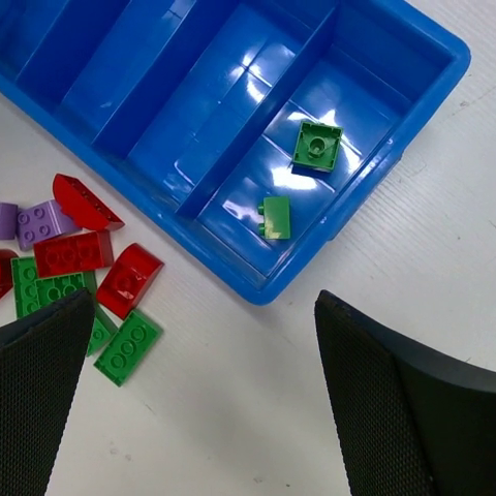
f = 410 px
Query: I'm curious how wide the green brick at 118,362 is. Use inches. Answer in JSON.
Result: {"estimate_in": 1.2}
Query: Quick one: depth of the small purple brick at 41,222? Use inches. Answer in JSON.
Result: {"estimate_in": 14.0}
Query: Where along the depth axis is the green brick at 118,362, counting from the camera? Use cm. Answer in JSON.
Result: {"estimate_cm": 36.0}
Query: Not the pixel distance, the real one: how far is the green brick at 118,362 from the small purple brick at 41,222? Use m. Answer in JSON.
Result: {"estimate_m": 0.141}
